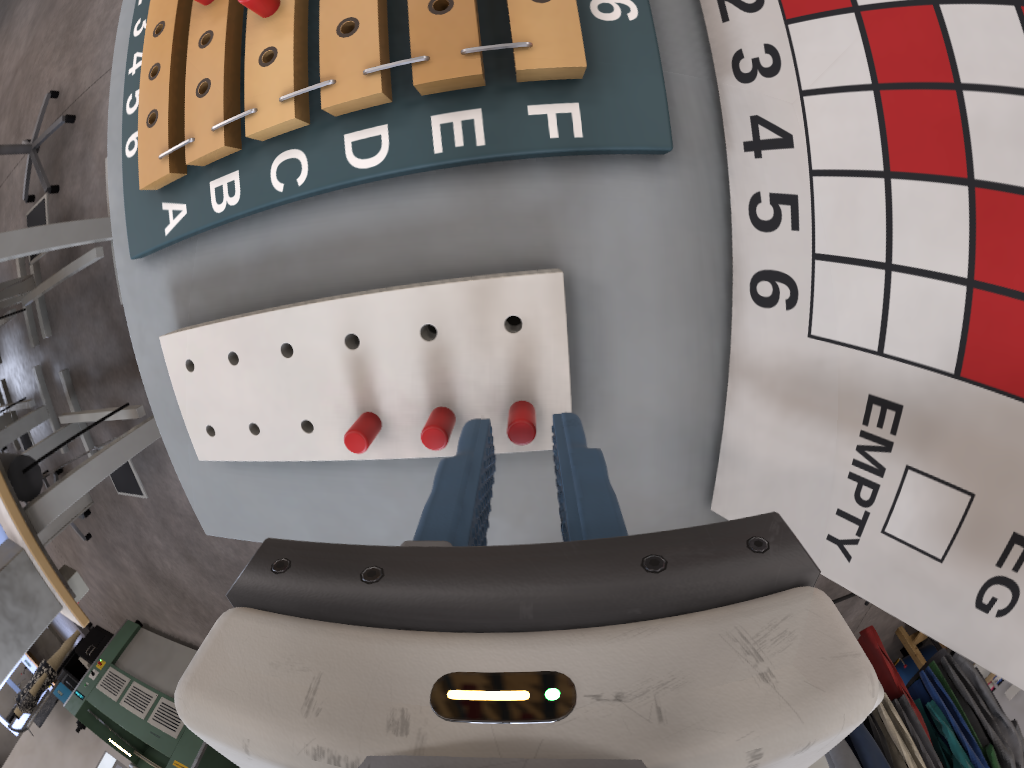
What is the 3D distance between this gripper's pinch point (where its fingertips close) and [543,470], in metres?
0.059

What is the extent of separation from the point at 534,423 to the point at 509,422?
0.033 ft

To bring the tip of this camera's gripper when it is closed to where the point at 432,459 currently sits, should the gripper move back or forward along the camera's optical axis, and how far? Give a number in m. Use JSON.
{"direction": "forward", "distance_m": 0.052}

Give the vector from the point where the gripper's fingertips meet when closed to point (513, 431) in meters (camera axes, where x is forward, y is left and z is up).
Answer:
(0.002, 0.004, 0.002)

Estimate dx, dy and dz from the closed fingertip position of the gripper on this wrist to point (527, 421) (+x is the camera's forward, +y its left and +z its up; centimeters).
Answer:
(0.1, -0.2, 0.7)

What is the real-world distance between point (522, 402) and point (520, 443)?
21 mm

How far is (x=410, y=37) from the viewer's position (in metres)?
0.121

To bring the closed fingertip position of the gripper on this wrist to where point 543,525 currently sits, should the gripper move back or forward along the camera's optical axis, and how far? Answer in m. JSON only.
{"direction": "forward", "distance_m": 0.065}

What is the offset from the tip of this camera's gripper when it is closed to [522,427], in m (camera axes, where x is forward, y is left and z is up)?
(0.001, 0.000, 0.004)

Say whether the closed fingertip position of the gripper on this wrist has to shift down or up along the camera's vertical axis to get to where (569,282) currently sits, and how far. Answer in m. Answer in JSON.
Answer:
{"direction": "up", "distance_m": 0.067}

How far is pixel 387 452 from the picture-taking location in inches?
7.62

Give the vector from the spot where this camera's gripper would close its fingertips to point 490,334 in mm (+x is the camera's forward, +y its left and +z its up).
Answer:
(9, 13, 42)

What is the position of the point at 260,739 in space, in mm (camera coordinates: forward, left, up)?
(34, 35, -49)

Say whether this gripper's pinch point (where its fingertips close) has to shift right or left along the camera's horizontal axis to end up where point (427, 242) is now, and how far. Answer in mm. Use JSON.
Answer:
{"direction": "left", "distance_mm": 42}

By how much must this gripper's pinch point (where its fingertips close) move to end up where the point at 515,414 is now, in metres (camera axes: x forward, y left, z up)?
(0.007, 0.003, 0.009)

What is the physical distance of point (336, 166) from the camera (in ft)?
0.502

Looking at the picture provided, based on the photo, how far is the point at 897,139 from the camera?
81 millimetres

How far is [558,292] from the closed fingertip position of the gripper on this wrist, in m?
0.060

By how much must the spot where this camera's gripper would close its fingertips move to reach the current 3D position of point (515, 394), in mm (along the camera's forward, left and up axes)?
(18, 3, 17)
